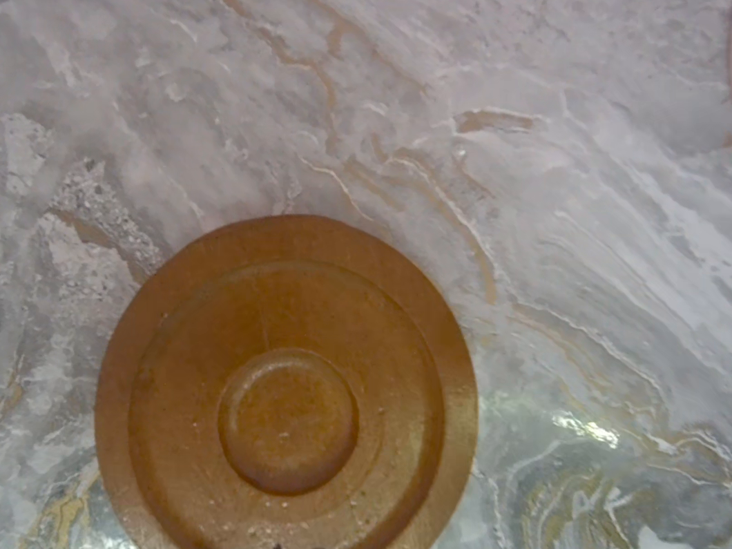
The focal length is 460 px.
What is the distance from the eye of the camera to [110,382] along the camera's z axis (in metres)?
0.116

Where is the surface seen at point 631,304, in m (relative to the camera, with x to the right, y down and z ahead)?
(0.082, 0.010, 0.161)

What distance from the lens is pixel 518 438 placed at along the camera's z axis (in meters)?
0.155

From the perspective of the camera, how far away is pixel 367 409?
0.446 ft

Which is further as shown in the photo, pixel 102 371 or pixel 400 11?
pixel 400 11

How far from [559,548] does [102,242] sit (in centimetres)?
17.1

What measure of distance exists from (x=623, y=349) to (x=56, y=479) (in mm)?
180

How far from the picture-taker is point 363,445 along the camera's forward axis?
0.136 m

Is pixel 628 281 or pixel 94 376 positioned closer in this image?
pixel 94 376

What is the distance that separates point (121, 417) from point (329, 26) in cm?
11.9

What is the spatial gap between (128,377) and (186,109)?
72 millimetres

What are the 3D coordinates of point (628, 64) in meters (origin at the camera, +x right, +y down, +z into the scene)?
(0.076, -0.058, 0.157)

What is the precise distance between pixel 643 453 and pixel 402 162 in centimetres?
11.9

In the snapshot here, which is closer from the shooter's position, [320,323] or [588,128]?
[320,323]

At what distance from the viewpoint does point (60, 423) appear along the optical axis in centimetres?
12.3

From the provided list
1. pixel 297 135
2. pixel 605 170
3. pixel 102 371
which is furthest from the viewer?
pixel 605 170

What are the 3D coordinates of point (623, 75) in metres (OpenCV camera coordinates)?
(0.075, -0.055, 0.157)

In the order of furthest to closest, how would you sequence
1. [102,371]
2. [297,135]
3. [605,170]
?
[605,170] > [297,135] > [102,371]

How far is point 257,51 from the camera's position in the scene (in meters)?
0.133

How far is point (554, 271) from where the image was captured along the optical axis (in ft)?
0.509

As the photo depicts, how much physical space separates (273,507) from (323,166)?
95mm

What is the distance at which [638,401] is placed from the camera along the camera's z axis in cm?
16.3

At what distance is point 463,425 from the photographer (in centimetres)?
13.9
